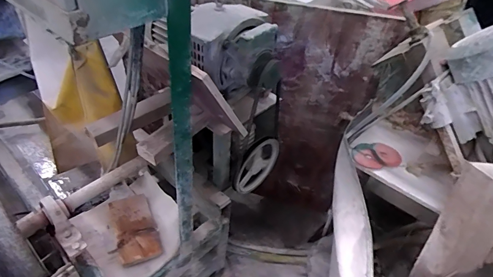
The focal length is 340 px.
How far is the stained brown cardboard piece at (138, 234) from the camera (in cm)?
109.1
